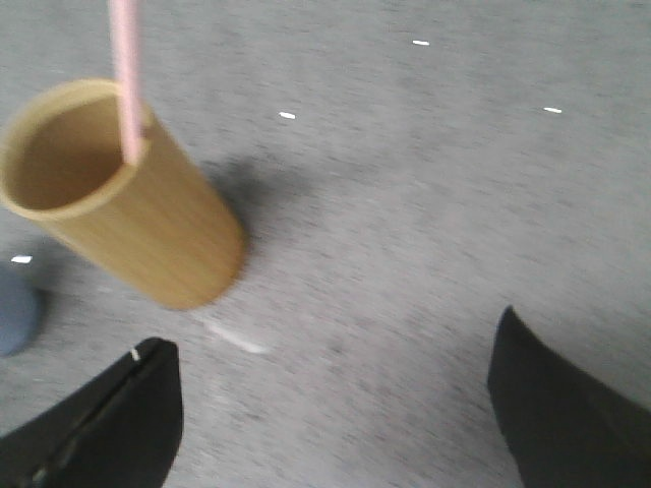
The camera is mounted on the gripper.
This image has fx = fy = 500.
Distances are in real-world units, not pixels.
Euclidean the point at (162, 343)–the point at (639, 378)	10.1 in
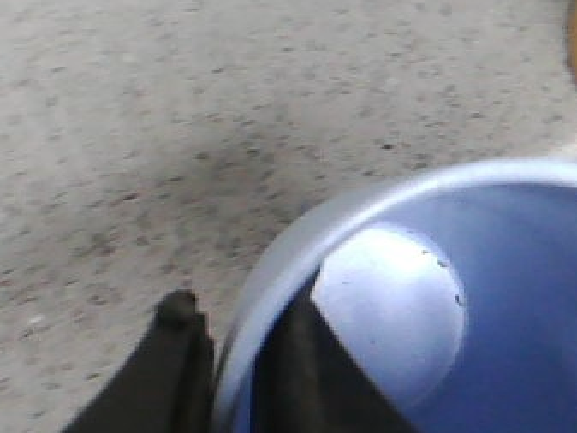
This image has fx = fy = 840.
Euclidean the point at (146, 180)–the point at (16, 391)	3.0 in
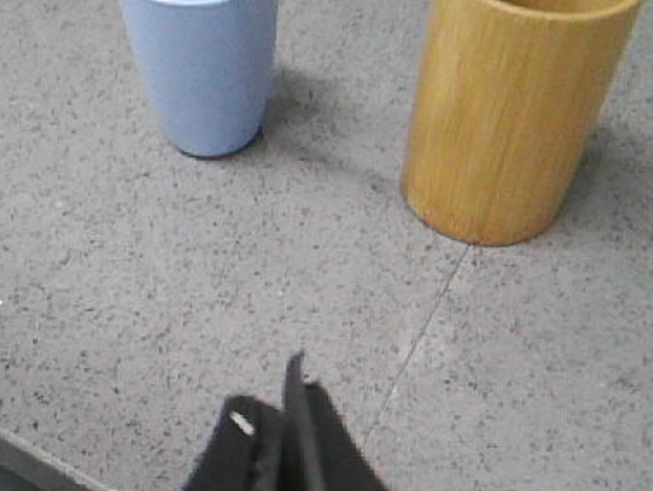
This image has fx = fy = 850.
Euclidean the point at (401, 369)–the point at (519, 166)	4.0 in
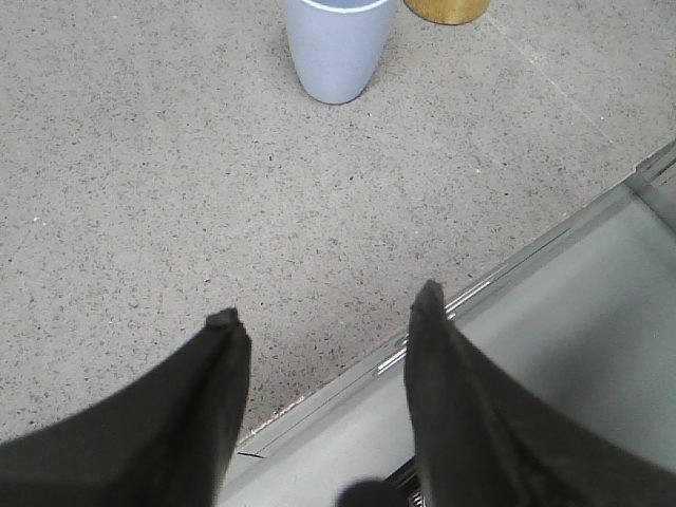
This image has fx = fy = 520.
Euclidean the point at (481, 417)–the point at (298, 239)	11.2 in
